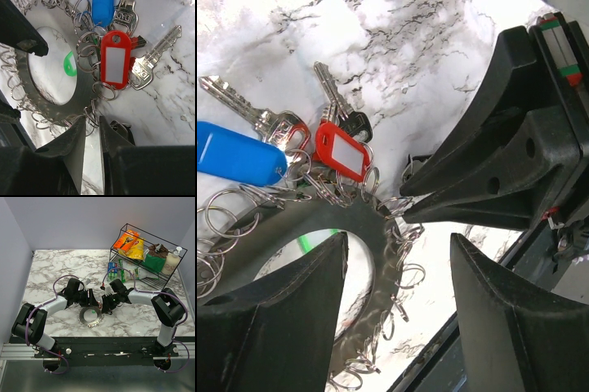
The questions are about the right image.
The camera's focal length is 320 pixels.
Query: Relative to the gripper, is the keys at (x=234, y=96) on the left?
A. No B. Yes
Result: B
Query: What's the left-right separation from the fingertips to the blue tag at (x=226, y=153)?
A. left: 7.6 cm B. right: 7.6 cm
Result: A
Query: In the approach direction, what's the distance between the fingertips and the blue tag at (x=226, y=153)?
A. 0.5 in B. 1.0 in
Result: B
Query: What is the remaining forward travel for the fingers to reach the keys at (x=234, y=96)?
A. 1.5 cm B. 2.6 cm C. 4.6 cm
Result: C
